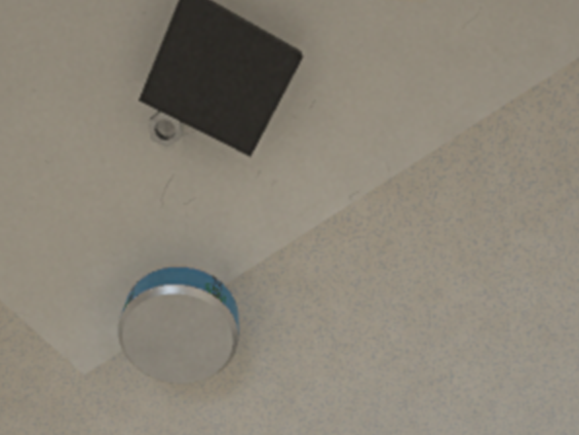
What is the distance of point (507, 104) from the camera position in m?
0.387

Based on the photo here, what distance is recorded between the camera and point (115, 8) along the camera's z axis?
0.348m

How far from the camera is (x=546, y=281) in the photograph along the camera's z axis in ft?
1.448

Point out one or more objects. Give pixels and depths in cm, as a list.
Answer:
- nut (162,137): 37.3 cm
- can (180,324): 39.4 cm
- box (219,73): 34.4 cm

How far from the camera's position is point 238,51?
341 millimetres

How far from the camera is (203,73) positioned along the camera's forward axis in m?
0.344

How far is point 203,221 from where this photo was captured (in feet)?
1.322

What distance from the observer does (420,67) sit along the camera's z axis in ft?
1.225

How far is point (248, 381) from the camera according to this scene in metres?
0.462
